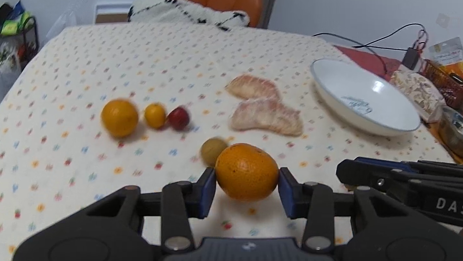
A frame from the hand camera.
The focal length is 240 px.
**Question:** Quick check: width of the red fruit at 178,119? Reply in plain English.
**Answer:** Roughly 2.2cm.

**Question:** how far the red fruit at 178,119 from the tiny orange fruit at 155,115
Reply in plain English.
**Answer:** I'd say 2.5cm.

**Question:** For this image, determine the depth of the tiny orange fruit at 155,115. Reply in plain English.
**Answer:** About 22.9cm.

